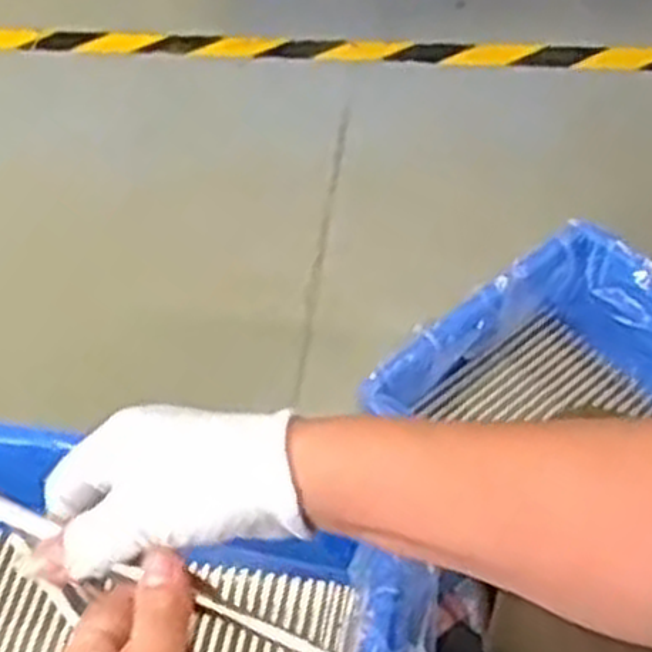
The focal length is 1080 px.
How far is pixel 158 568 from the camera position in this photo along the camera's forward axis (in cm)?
44.7

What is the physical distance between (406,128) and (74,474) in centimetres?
95.2

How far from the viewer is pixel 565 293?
1053mm

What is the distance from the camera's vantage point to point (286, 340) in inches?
44.02

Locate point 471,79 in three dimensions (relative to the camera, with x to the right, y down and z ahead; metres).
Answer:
(0.182, -0.309, 1.341)

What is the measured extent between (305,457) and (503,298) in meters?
0.63

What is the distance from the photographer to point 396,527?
1.457 ft

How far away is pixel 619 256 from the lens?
1.03 m

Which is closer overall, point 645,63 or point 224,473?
point 224,473

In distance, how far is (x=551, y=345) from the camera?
1.05 meters

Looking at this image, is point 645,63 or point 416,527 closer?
point 416,527

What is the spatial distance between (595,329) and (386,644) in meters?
0.45

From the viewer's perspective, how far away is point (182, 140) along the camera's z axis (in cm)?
127.5

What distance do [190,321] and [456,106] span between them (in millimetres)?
463

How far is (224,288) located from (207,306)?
0.04 metres

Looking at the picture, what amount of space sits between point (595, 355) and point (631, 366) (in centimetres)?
3.5

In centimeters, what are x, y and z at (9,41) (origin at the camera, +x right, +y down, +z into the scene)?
(-42.3, -37.9, 142.2)

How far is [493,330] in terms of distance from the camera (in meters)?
1.02

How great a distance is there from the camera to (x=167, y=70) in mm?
1349

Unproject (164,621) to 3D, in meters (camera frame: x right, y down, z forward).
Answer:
(-0.065, 0.118, 0.433)
